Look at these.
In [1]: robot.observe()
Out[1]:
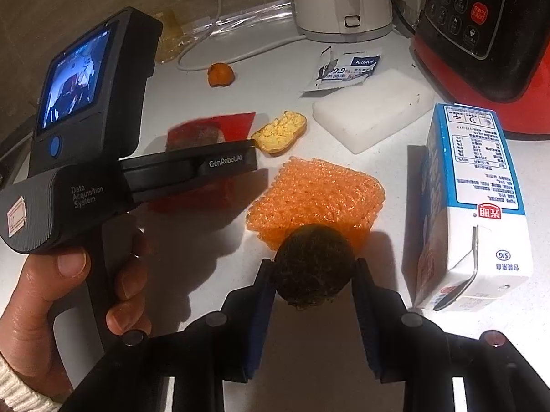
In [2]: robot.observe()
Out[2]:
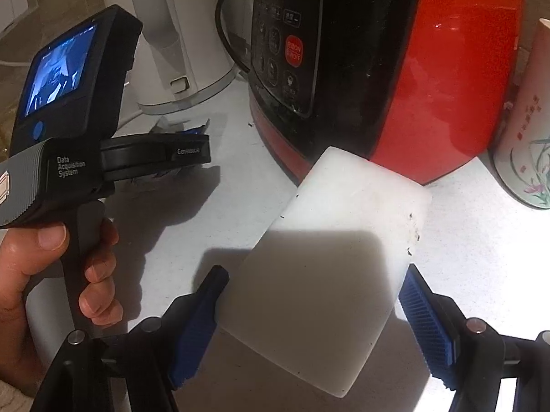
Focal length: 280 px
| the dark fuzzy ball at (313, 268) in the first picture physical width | 36 mm |
